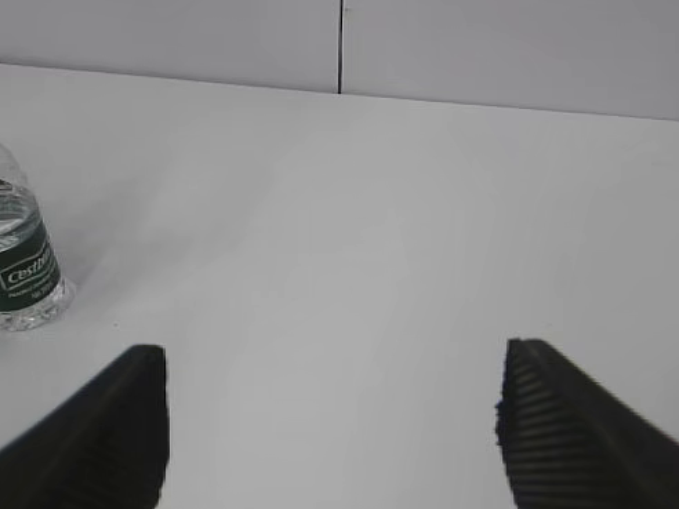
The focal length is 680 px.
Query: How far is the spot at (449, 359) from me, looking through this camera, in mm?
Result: around 478 mm
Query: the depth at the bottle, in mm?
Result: around 432 mm
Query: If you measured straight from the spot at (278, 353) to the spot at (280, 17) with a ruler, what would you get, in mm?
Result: around 395 mm
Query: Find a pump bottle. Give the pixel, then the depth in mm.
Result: can't see any pump bottle
